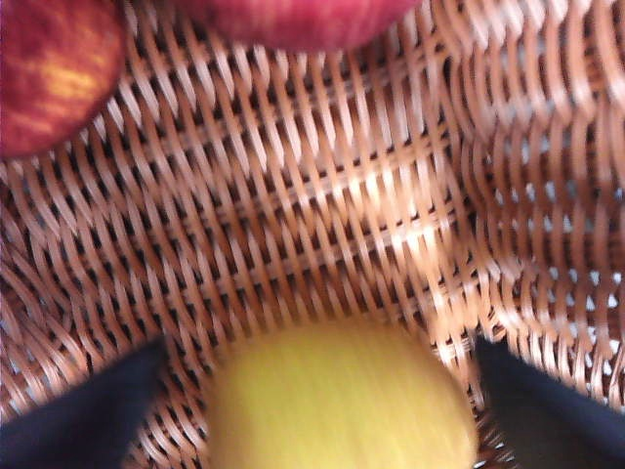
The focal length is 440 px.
The spot at (303, 243) is farther from the camera than the spot at (526, 224) by 0.9 in.
The spot at (126, 342) is farther from the camera than the spot at (460, 88) by 1.0 in.
The spot at (210, 362) is farther from the camera than the spot at (119, 104) by 0.9 in.
